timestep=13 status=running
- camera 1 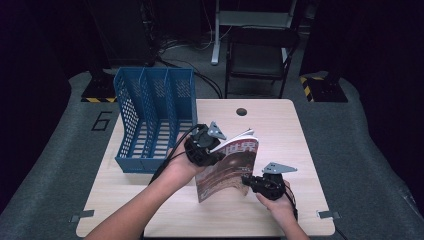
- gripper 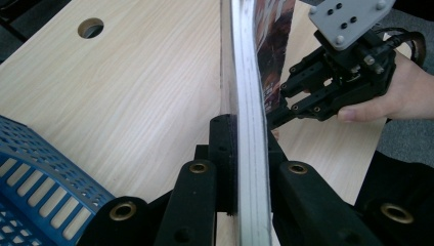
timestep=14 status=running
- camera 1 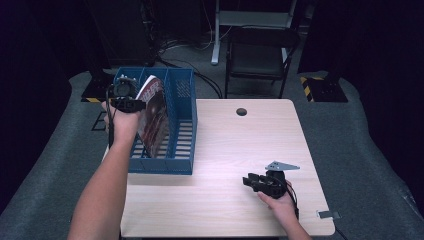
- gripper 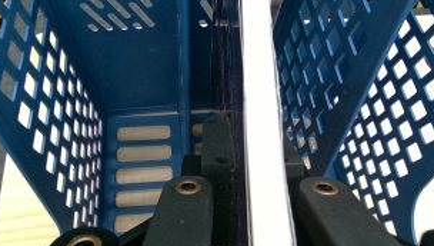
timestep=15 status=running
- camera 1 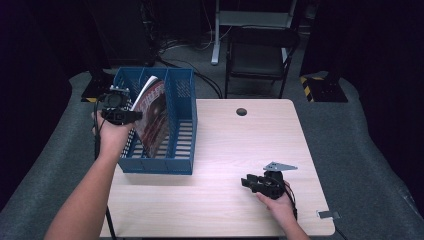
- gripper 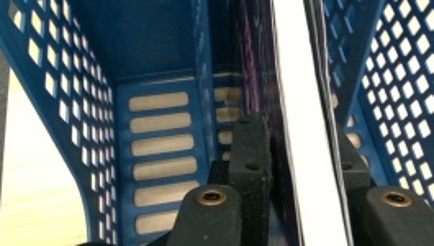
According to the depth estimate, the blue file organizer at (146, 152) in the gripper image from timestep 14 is 0.336 m from the camera.
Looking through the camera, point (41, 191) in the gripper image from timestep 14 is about 0.169 m away.
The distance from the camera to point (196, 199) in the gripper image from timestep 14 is 0.069 m.
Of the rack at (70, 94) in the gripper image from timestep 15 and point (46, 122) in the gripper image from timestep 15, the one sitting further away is the rack at (70, 94) in the gripper image from timestep 15.
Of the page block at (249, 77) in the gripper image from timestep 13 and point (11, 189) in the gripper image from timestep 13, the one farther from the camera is point (11, 189) in the gripper image from timestep 13.
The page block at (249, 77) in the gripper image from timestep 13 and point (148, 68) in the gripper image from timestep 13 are 0.338 m apart.
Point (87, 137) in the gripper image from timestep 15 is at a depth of 0.250 m.
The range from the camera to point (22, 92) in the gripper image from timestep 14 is 0.155 m.
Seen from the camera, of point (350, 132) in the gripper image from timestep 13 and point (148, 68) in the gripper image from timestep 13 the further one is point (148, 68) in the gripper image from timestep 13.
